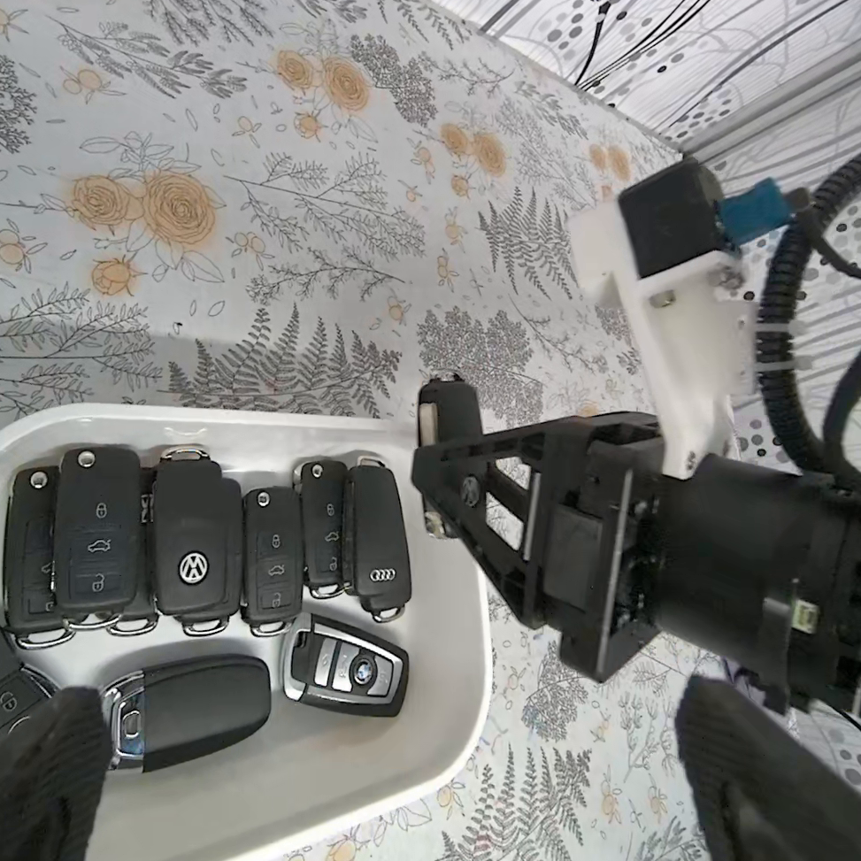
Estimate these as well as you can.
With respect to the gripper tips, the lateral displacement of the key @ column 98, row 503 is 121 mm left.
Counting only the direction the gripper points, the chrome-ended fob @ column 346, row 669 is ahead of the jaw tips by 156 mm.
The off-center distance of the chrome-ended fob @ column 346, row 669 from the gripper centerline is 19 mm left.
Moving straight along its axis, the tool tip reaches the level of the key @ column 98, row 503 after 141 mm.
